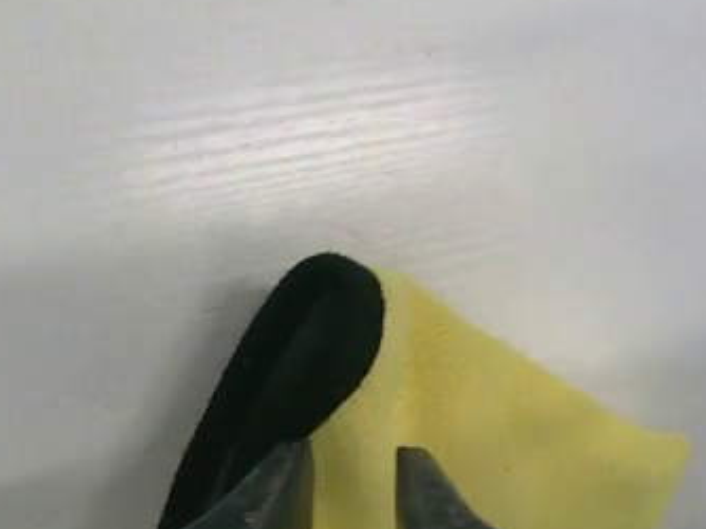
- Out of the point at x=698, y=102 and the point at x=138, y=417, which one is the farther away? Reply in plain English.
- The point at x=698, y=102.
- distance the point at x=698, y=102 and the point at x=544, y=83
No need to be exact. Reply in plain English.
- About 60 mm.
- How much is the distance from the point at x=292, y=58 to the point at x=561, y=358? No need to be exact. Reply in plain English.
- Estimated: 112 mm.
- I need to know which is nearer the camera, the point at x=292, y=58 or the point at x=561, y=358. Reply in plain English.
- The closer one is the point at x=292, y=58.
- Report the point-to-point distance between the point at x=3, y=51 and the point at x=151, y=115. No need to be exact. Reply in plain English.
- My estimate is 32 mm.
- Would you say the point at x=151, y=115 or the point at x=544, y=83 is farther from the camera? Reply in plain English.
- The point at x=544, y=83 is farther.
